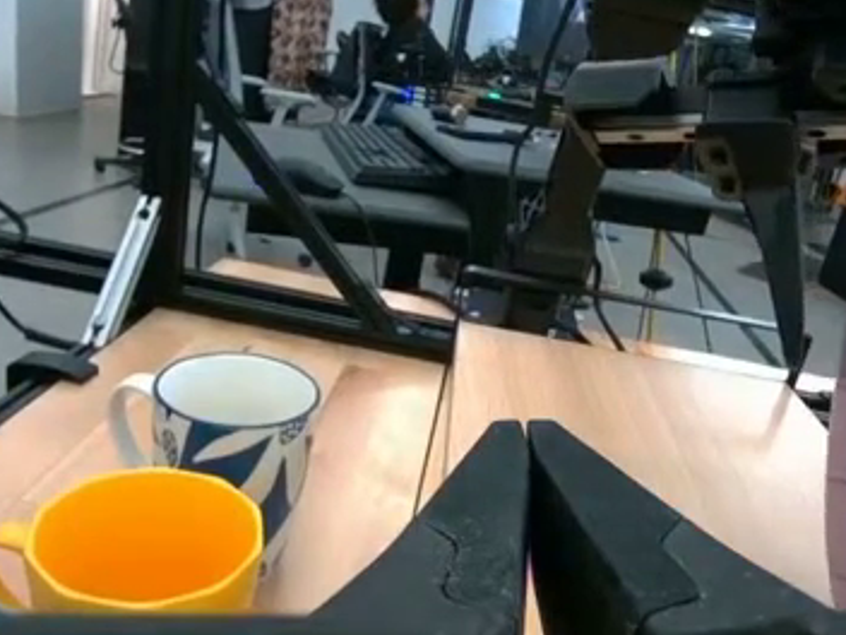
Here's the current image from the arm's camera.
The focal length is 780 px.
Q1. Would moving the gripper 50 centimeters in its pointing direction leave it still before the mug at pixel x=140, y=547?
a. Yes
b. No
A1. b. No

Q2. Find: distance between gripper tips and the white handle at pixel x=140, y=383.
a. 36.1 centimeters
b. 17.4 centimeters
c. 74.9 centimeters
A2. a. 36.1 centimeters

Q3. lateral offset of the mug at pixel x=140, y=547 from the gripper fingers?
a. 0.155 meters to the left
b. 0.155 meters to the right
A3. a. 0.155 meters to the left

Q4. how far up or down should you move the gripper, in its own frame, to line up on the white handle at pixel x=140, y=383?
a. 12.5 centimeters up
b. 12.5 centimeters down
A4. b. 12.5 centimeters down

